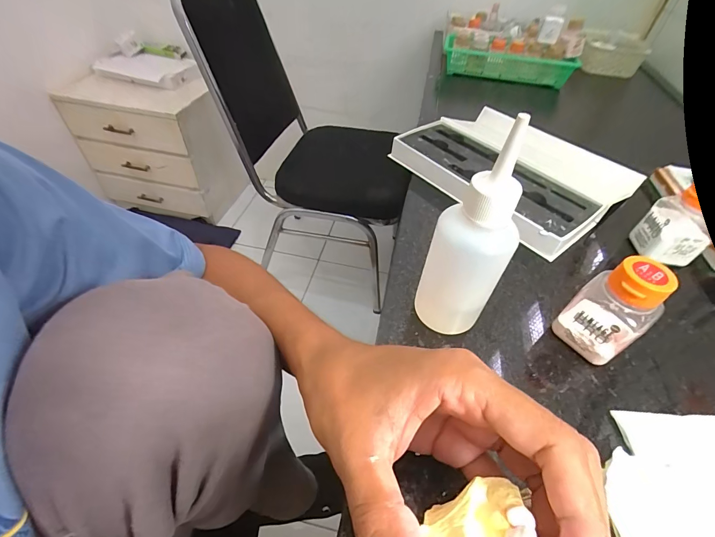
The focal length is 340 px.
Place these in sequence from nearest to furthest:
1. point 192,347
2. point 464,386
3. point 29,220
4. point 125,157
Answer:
1. point 464,386
2. point 192,347
3. point 29,220
4. point 125,157

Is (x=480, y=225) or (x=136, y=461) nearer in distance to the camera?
(x=136, y=461)

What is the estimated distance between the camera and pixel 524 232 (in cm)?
31.2

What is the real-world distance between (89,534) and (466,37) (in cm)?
103.3

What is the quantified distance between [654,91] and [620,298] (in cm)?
120.2

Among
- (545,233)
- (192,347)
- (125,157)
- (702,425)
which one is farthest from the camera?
(125,157)

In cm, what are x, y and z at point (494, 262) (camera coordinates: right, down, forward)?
(7.7, -0.3, 19.3)

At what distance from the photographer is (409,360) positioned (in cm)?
15.5

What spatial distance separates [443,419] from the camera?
0.550 feet

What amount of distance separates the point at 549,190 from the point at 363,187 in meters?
0.573

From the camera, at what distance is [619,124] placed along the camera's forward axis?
109.2 cm

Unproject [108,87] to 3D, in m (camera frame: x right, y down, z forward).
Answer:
(-0.856, -0.620, 1.175)

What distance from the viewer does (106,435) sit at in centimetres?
14.0

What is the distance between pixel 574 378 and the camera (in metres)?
0.234

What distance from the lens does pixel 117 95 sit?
114.7cm

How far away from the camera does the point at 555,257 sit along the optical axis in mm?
309

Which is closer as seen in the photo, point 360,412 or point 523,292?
point 360,412

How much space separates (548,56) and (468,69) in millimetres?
185

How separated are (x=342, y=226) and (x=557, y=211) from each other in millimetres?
677

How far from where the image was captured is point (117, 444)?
14.2 centimetres

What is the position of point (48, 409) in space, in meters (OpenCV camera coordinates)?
(-0.127, 0.058, 0.140)

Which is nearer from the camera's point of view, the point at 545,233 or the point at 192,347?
the point at 192,347

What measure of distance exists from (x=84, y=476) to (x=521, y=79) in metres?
0.979
